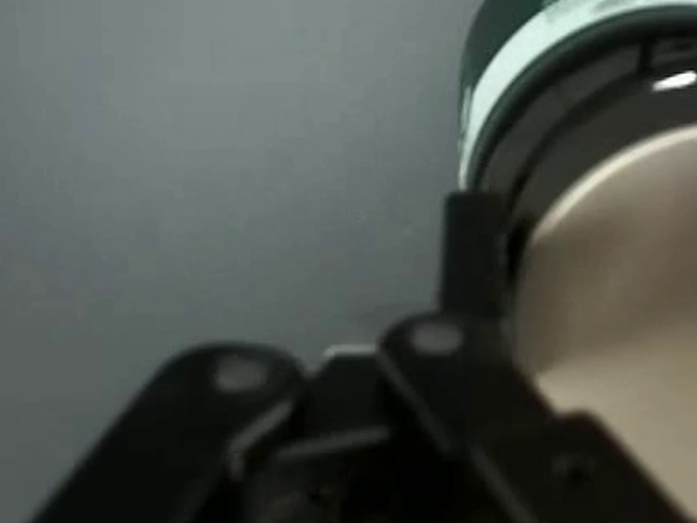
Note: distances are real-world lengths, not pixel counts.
* **the spot at pixel (273, 309) to the spot at pixel (120, 74) dist:** 4 inches
* **the spot at pixel (625, 366) distance from viewpoint:** 6 inches
* **the spot at pixel (273, 309) observed depth:** 17 inches
